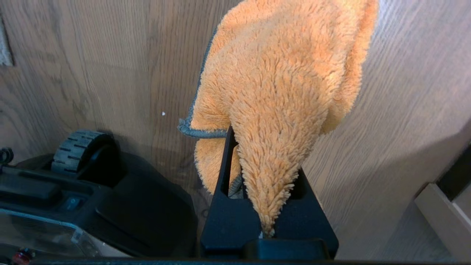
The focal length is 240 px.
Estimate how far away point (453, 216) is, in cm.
43.1
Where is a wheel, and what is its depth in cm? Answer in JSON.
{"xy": [84, 142], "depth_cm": 45.3}
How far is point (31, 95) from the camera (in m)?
0.511
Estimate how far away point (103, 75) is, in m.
0.469
